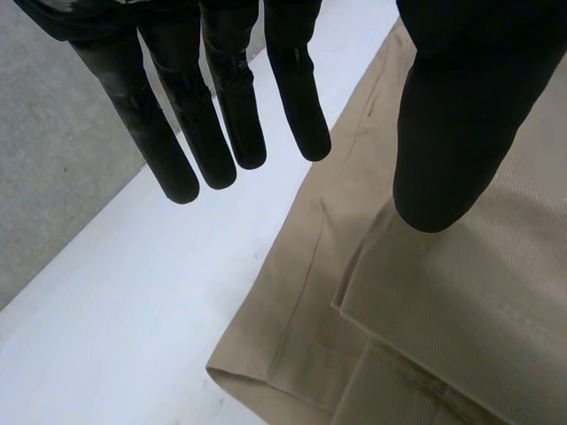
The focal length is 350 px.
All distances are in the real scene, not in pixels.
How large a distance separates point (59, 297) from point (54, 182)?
0.788 feet

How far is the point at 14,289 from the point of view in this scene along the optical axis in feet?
2.132

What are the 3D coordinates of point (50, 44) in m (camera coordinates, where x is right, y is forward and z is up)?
(-0.409, 0.604, 0.300)

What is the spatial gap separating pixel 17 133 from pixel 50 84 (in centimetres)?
10.3

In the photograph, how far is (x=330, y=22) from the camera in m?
0.685

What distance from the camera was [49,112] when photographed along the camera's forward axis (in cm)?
62.4

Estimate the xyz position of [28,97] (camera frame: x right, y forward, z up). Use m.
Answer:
(-0.446, 0.602, 0.206)

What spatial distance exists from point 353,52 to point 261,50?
387 millimetres

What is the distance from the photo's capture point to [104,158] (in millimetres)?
692

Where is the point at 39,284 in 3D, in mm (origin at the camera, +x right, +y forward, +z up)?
(-441, 620, -125)

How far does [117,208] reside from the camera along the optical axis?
0.662 metres

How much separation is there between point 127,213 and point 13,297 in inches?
10.97

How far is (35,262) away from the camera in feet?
2.173

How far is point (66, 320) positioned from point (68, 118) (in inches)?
14.95

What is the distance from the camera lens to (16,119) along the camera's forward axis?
23.58 inches

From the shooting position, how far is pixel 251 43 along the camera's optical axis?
32.27 inches

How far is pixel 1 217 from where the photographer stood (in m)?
0.617

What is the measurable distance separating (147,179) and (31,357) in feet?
1.129
